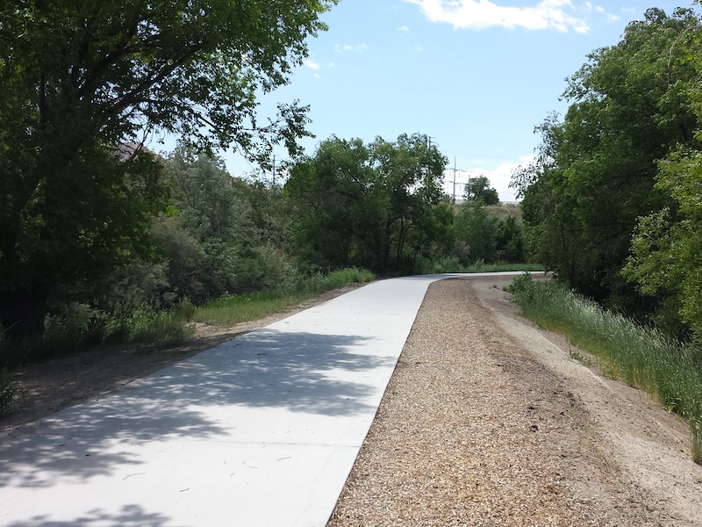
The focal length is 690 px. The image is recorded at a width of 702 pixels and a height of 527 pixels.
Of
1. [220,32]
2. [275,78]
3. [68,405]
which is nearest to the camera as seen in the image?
[68,405]

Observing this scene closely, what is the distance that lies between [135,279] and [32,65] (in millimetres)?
10417

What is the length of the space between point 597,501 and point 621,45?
24643mm

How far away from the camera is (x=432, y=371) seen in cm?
949

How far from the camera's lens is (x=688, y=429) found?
903cm

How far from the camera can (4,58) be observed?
9827mm

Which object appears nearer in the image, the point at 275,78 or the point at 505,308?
the point at 275,78

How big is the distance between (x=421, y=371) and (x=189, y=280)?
57.2 feet

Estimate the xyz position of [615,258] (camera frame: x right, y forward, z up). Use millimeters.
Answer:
(9588, 25081, 174)

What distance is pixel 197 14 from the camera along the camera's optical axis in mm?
12363

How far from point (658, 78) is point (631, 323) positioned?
350 inches

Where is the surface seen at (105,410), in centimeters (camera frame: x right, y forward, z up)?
(-258, 730, -155)

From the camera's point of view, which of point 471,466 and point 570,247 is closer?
point 471,466

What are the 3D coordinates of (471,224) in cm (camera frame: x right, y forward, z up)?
(1114, 6389, 360)

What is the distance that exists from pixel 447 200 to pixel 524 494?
50387 mm

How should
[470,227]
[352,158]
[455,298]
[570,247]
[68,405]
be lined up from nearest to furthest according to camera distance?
[68,405]
[455,298]
[570,247]
[352,158]
[470,227]

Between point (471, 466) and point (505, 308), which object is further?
point (505, 308)

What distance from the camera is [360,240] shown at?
44468mm

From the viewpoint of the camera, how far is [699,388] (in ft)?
33.6

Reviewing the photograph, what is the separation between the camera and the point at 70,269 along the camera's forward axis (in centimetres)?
1212

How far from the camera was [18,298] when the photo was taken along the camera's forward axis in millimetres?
12211

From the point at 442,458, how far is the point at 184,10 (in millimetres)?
9691

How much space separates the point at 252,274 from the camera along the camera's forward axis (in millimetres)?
29380
